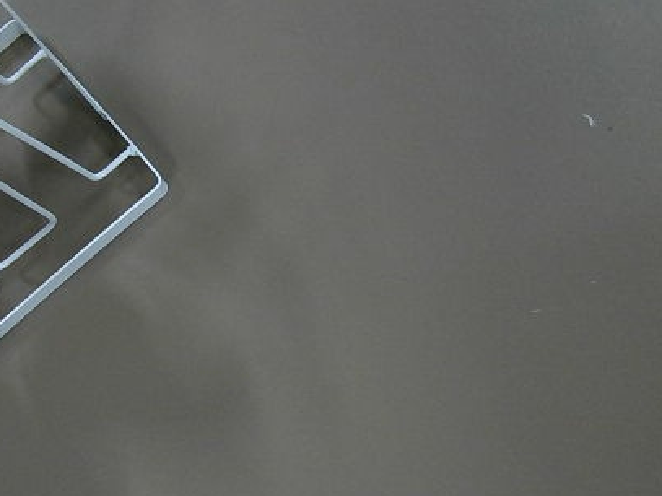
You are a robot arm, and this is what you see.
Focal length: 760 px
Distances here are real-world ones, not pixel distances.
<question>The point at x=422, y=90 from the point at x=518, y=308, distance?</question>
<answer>12.7 cm</answer>
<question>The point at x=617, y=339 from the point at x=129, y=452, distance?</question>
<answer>25.5 cm</answer>
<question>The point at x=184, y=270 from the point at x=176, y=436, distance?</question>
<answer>8.7 cm</answer>
